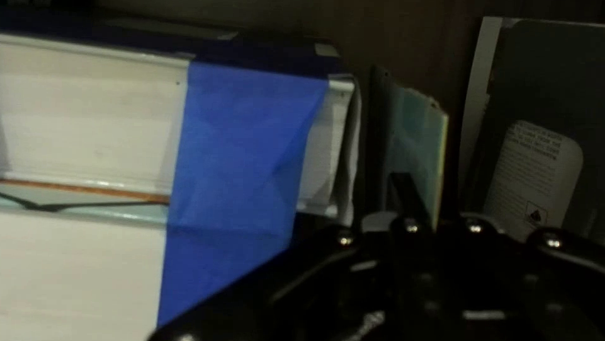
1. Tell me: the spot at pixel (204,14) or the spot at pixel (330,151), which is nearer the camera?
spot at pixel (330,151)
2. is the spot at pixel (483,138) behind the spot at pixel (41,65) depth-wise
yes
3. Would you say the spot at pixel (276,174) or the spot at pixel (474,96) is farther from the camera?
spot at pixel (474,96)
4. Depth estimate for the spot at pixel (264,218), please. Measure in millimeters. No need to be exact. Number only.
180
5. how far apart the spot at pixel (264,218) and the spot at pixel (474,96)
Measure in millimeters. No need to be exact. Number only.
311
